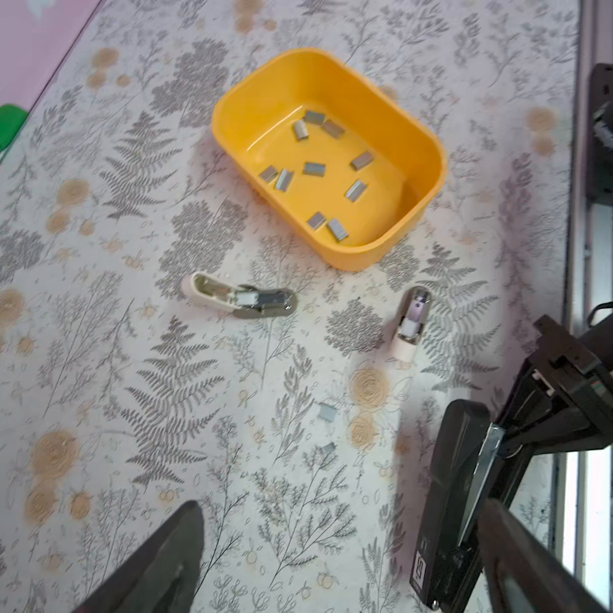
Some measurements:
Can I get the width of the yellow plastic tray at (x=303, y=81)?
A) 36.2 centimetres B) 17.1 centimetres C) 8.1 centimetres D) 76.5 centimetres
B) 17.1 centimetres

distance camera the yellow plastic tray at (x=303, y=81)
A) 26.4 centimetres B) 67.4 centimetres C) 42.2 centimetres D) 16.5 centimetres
C) 42.2 centimetres

